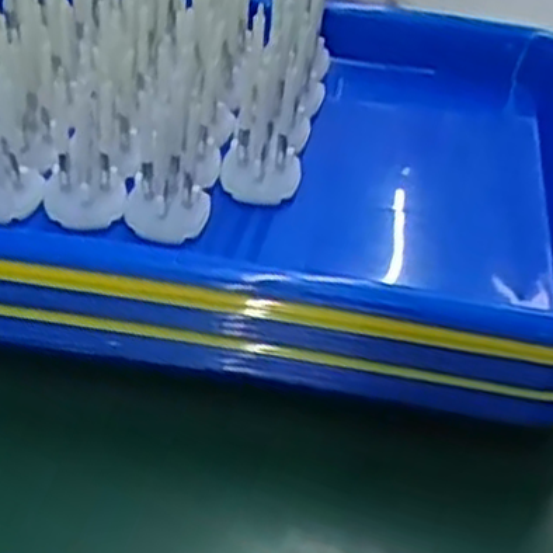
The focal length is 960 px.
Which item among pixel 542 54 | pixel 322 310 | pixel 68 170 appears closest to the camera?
pixel 322 310

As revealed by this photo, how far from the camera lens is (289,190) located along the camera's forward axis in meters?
0.42

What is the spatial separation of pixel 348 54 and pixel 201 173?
0.404 ft

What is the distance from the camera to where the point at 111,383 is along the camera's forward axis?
0.40m

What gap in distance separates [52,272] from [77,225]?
0.05 metres

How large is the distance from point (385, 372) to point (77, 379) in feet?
0.43

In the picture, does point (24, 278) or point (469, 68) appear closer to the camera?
point (24, 278)

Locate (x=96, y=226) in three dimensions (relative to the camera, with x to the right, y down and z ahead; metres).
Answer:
(-0.076, -0.021, 0.402)

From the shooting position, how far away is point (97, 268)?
14.07 inches

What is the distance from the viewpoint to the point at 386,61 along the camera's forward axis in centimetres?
50.1

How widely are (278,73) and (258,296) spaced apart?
3.95 inches

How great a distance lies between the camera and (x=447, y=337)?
35.3 cm

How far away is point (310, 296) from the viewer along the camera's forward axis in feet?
1.16

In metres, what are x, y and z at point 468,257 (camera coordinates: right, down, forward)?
(0.081, -0.008, 0.418)

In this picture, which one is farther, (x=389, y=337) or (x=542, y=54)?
(x=542, y=54)

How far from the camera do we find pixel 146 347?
1.231 feet

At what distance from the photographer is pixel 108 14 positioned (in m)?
0.43

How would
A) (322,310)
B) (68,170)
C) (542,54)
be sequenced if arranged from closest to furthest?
1. (322,310)
2. (68,170)
3. (542,54)

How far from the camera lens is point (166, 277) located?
356mm

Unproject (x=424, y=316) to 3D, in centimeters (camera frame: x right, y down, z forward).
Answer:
(5.3, 1.5, 35.1)

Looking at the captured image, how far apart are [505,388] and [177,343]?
0.410 feet

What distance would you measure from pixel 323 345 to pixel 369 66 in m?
0.20

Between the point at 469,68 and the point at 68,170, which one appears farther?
the point at 469,68
